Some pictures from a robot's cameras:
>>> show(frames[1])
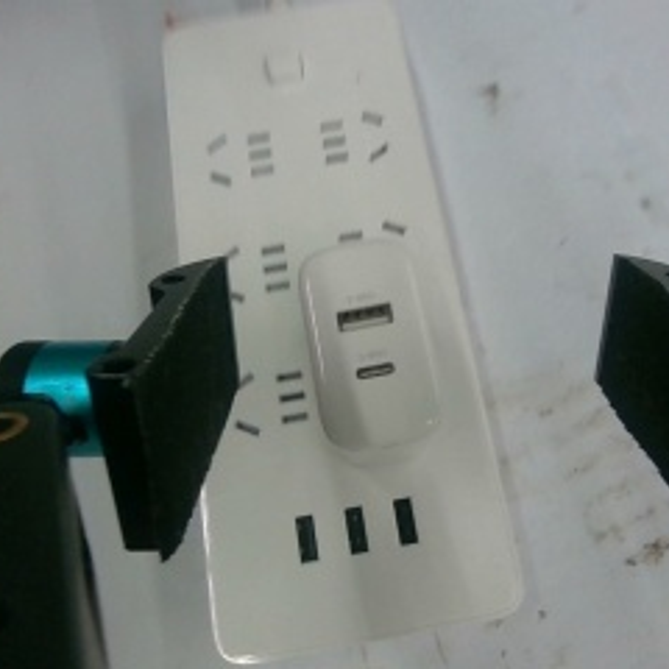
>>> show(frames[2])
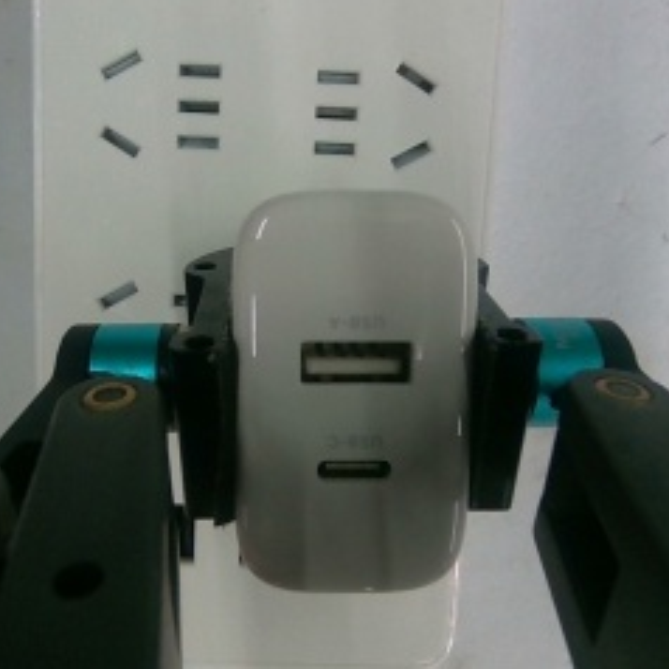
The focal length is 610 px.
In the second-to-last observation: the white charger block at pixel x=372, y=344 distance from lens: 7.2 inches
